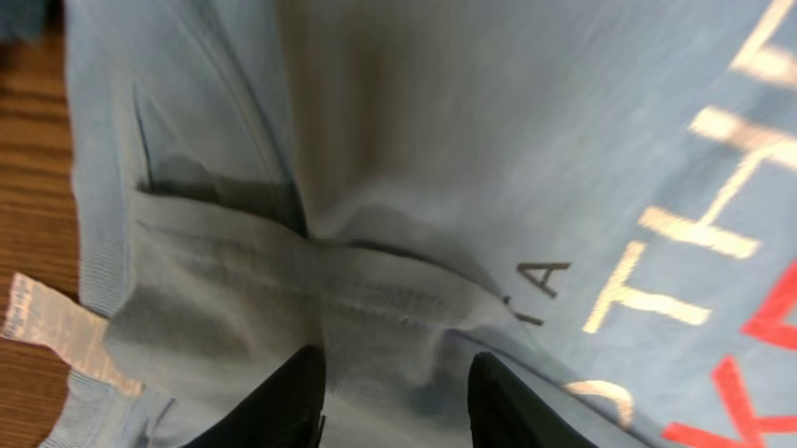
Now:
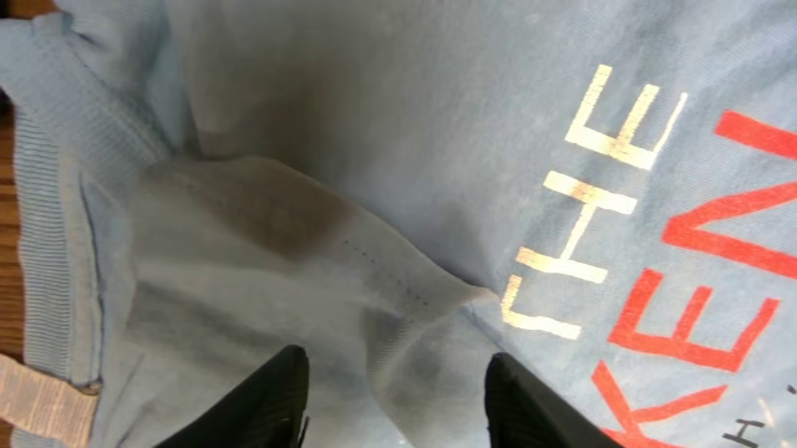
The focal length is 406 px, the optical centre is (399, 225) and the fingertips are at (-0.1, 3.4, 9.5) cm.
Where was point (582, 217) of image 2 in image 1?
[736, 171]
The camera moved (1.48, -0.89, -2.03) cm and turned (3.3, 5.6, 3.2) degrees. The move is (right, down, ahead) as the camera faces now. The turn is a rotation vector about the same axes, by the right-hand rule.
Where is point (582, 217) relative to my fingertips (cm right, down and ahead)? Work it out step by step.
Same point in image 1: (736, 171)
Lens distortion: small
Without the rotation = (736, 171) rotated by (-3.3, -5.6, -3.2) degrees = (669, 181)
Parallax in x = 669 - 582 = 87 px
Pixels from centre = 669 - 399 = 270 px
Depth = (focal length * move right - pixels from centre * move ahead) / parallax = (406 * 1.48 - 270 * (-2.03)) / 87 = (600.88 - (-548.1)) / 87 = 1148.98 / 87 = 13.2 cm
Right of the camera = (x - centre x) * depth / focal length = (582 - 399) * 13.2 / 406 = 5.9 cm
Down from the camera = (y - centre y) * depth / focal length = (217 - 225) * 13.2 / 406 = -0.3 cm
From the fingertips = (right, down, depth) - fingertips = (5.9, -0.3, 13.2) - (-0.1, 3.4, 9.5) = (6.0, -3.7, 3.7) cm
Between the fingers? no
